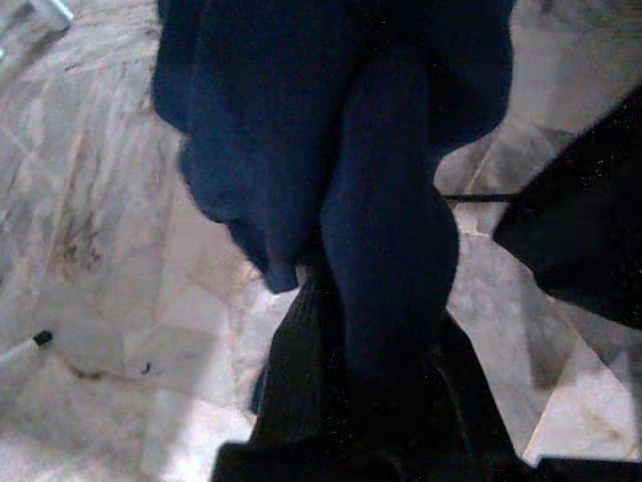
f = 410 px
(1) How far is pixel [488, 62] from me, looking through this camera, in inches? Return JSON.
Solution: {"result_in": 2.5}
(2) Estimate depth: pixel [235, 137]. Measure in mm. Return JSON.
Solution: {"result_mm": 67}
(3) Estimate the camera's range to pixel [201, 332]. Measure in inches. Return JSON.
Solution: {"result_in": 33.0}
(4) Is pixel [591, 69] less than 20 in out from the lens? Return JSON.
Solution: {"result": false}
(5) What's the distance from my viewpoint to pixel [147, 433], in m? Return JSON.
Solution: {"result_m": 0.778}
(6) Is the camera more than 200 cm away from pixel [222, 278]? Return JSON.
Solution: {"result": false}
